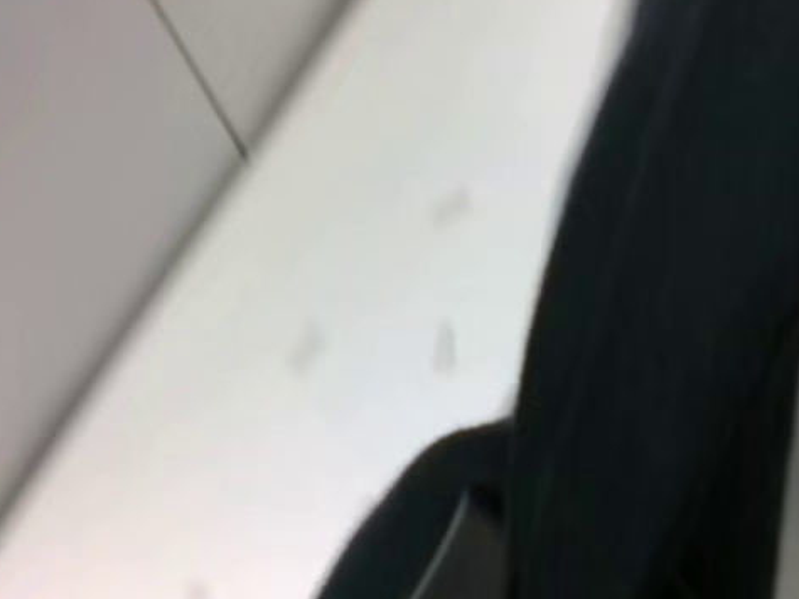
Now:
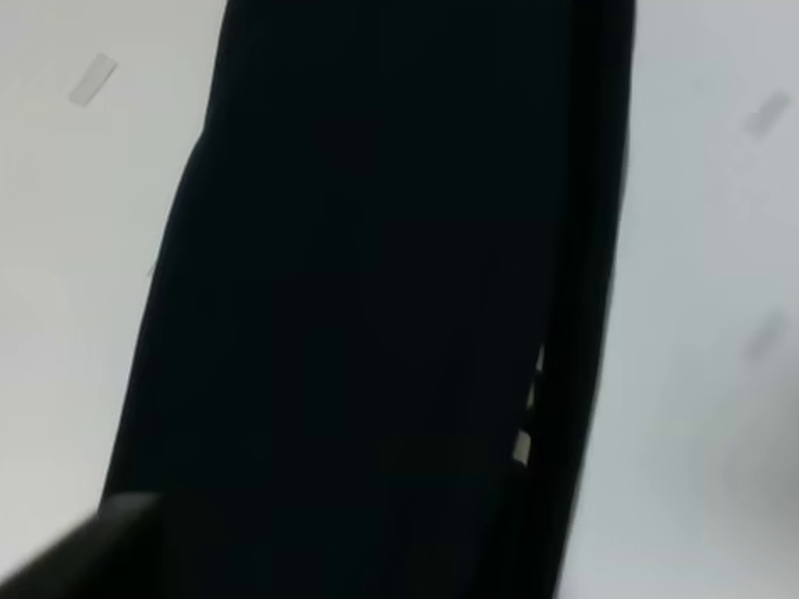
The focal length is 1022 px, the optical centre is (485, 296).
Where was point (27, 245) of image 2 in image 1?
[244, 482]
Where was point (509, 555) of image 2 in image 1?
out of view
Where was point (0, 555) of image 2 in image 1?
out of view
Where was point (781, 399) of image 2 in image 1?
out of view
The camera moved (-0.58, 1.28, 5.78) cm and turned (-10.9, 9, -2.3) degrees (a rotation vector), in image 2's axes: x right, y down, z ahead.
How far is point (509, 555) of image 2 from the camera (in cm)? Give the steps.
Same point in image 1: out of view, so can't triangulate
Depth by eye ≈ 42.3 cm
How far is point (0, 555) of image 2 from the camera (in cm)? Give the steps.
Same point in image 1: out of view, so can't triangulate
Depth by eye ≈ 44.3 cm
